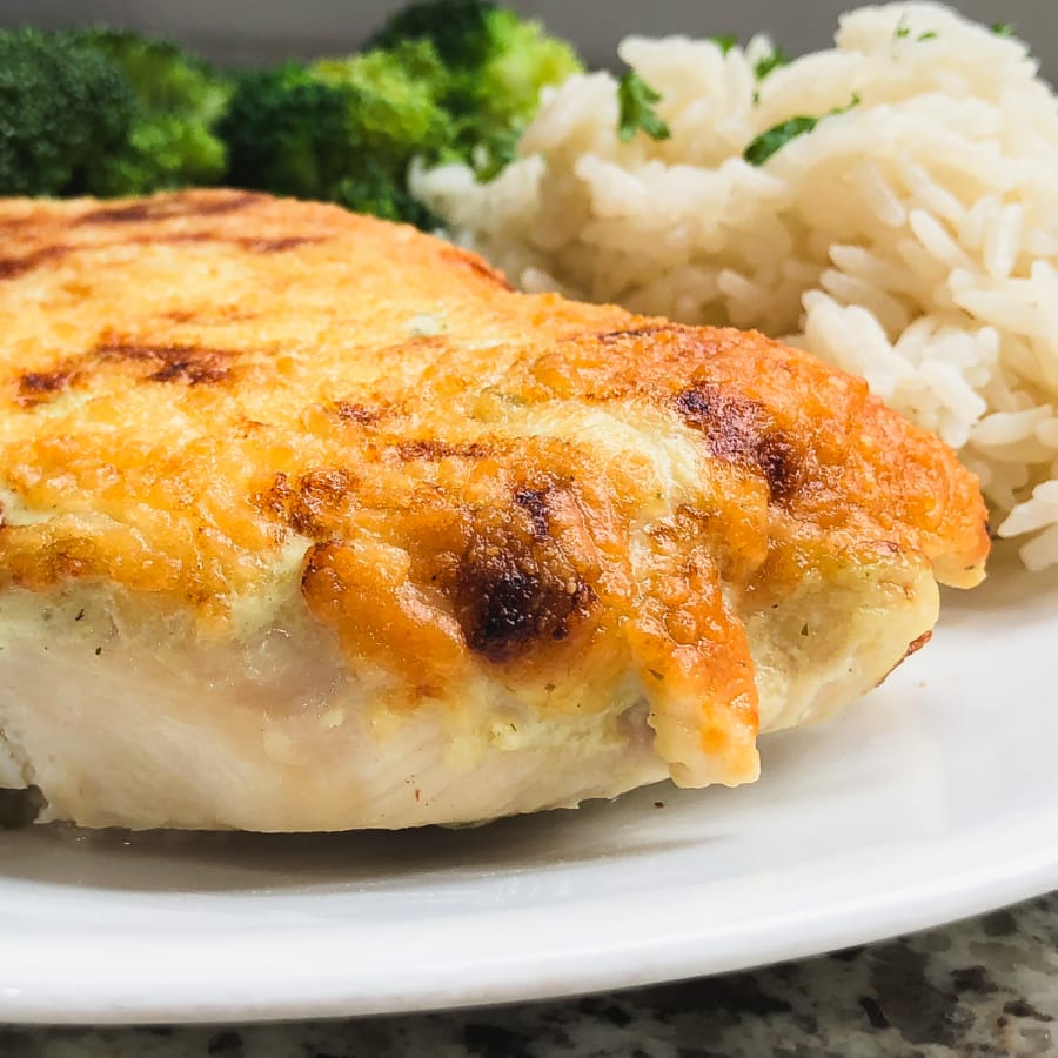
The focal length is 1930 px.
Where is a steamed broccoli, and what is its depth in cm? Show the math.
Position in the image: (340, 129)
Edges: (225, 139), (450, 122)
Apparent size = √((450 - 225)² + (139 - 122)²) = 226 px
Physical size ≈ 3.4 cm
Depth = focal length · physical size / apparent size = 1930 · 3.4 / 226 = 29.0 cm
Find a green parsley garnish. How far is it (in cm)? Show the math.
Position in the image: (787, 134)
Edges: (743, 156), (858, 96)
Apparent size = √((858 - 743)² + (156 - 96)²) = 130 px
Physical size ≈ 1.6 cm
Depth = focal length · physical size / apparent size = 1930 · 1.6 / 130 = 23.8 cm
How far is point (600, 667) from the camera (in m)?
0.16
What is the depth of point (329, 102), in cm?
29.1
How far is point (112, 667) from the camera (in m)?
0.16
